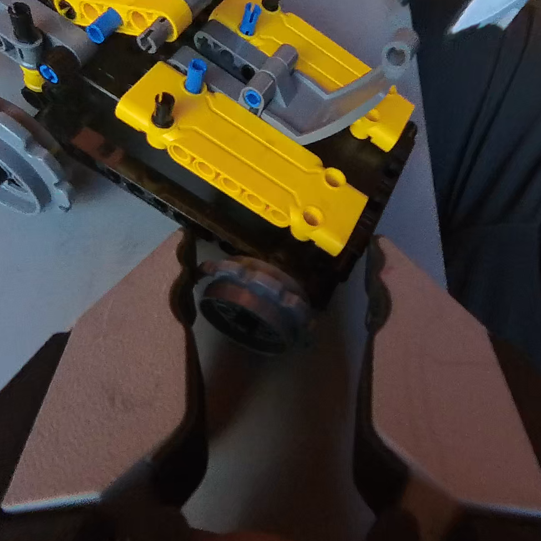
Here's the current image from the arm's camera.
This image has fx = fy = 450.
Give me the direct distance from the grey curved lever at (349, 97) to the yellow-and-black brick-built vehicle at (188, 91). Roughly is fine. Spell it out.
five centimetres

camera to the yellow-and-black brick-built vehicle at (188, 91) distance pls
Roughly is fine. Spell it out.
thirteen centimetres

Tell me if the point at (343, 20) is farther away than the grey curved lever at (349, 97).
yes

